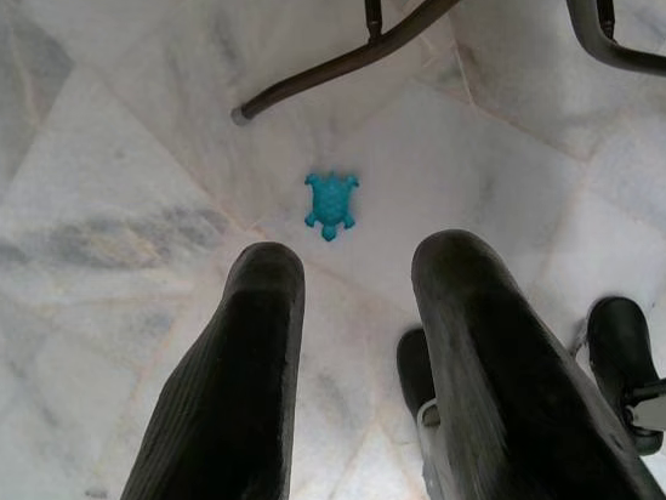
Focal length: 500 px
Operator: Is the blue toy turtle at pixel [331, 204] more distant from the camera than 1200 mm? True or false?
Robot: False
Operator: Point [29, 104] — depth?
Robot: 720 mm
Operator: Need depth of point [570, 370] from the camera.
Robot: 66 mm
